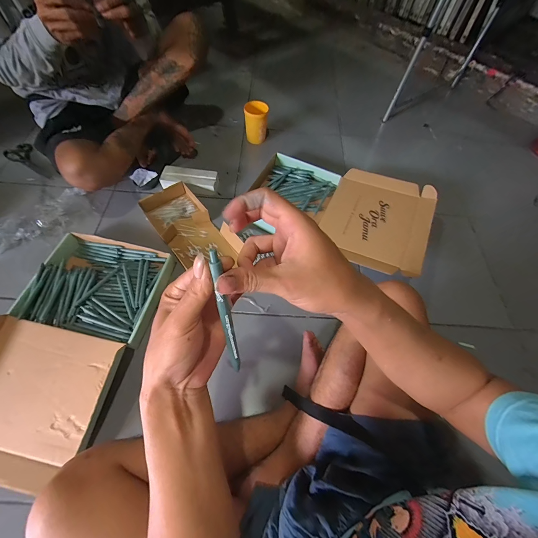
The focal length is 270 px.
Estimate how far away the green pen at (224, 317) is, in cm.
23.7
